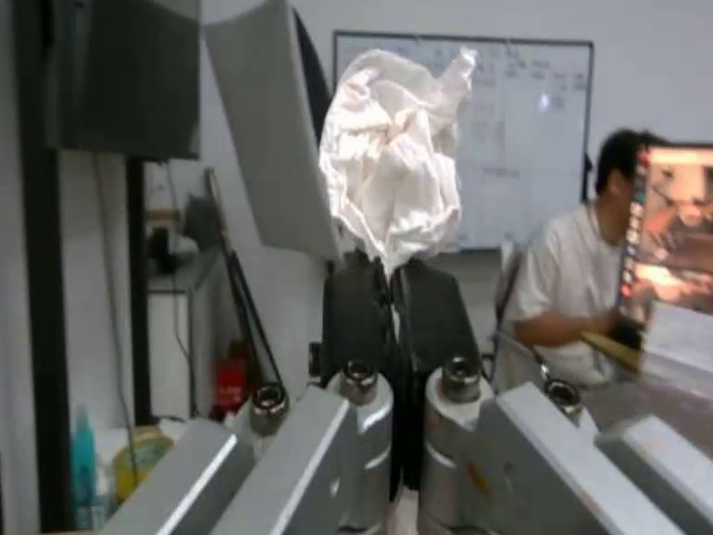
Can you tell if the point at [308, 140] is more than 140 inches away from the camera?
no
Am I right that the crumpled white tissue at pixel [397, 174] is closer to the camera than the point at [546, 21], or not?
yes
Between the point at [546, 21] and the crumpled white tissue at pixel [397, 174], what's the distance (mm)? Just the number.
3147
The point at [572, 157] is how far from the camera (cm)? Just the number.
296.2
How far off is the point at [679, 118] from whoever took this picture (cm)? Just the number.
298.5
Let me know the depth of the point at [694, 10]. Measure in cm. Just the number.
289.6
